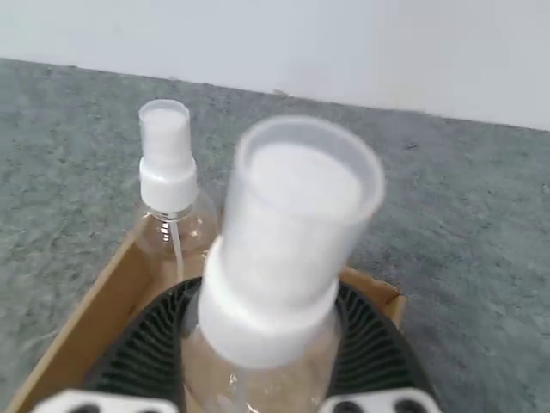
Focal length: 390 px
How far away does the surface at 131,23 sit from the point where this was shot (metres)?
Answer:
I'd say 0.347 meters.
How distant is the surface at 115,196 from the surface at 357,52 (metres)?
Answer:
Estimated: 0.241 meters.
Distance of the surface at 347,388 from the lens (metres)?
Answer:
About 0.082 meters.
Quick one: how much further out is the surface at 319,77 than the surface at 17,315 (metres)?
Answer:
About 0.100 meters further away.
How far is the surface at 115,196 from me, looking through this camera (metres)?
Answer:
Around 0.317 meters.
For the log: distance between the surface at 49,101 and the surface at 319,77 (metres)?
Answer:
They're about 0.254 meters apart.
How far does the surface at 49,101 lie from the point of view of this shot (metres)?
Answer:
That's 0.365 meters.
